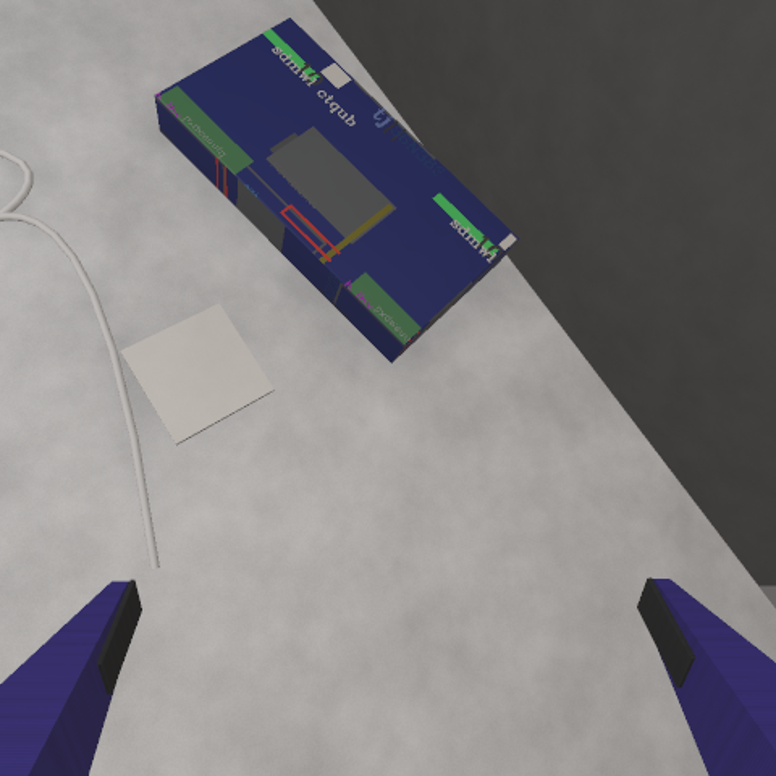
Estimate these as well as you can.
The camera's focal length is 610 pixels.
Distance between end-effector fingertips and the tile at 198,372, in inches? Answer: 10.5 inches
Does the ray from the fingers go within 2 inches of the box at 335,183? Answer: yes
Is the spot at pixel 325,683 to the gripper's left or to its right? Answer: left
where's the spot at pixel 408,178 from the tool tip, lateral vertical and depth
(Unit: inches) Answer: right by 1.2 inches, up by 0.8 inches and forward by 13.1 inches
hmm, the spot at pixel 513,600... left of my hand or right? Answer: right
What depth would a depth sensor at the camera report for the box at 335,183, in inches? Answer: 15.5 inches
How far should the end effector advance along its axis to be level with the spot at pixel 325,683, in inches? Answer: 4.6 inches
